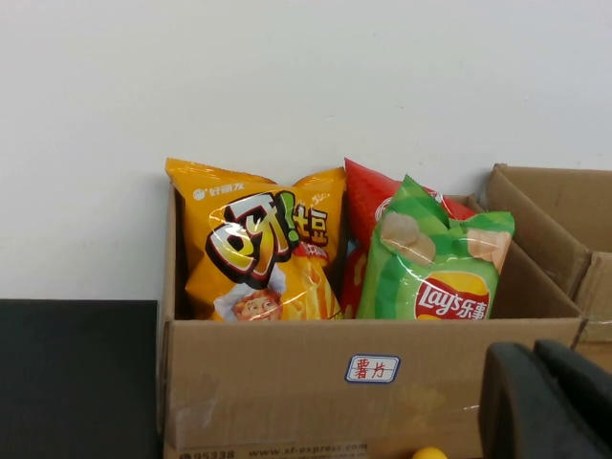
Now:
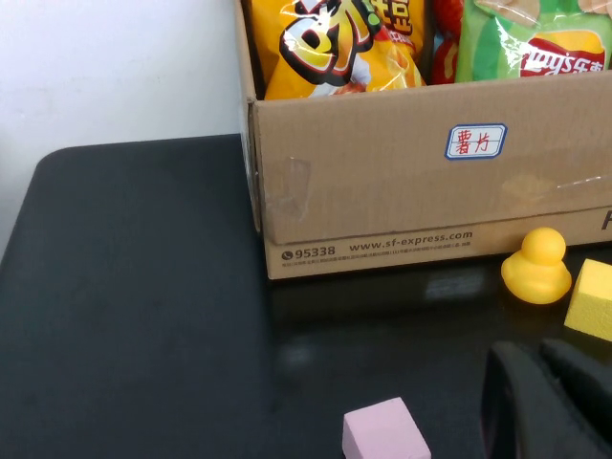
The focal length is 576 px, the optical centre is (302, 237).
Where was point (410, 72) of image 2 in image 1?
[322, 286]
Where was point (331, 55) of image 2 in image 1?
[252, 259]
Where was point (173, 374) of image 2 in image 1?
out of view
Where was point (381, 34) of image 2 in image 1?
[298, 250]
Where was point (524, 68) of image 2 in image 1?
[419, 303]
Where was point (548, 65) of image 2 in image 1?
[439, 303]
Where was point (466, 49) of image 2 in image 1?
[371, 275]
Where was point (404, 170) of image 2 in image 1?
[307, 389]
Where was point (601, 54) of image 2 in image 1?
[486, 295]
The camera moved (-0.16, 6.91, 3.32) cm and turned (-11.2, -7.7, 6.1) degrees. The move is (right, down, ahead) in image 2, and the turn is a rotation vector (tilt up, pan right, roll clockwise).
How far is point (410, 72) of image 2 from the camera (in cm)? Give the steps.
Same point in image 1: (322, 286)
Lens distortion: small
Without the rotation = (322, 286) rotated by (11.2, 7.7, -6.1) degrees = (400, 166)
Disparity in y = 166 - 72 = 94 px
Pixels from centre = 166 - 237 = -71 px
Depth = (focal length * move down - pixels from centre * move ahead) / disparity = (576 * 6.91 - (-71) * 3.32) / 94 = (3980.16 - (-235.72)) / 94 = 4215.88 / 94 = 44.8 cm
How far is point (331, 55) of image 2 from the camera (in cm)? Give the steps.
Same point in image 1: (252, 259)
Lens distortion: small
Without the rotation = (252, 259) rotated by (11.2, 7.7, -6.1) degrees = (326, 147)
Disparity in y = 147 - 55 = 92 px
Pixels from centre = 147 - 237 = -90 px
Depth = (focal length * move down - pixels from centre * move ahead) / disparity = (576 * 6.91 - (-90) * 3.32) / 92 = (3980.16 - (-298.8)) / 92 = 4278.96 / 92 = 46.5 cm
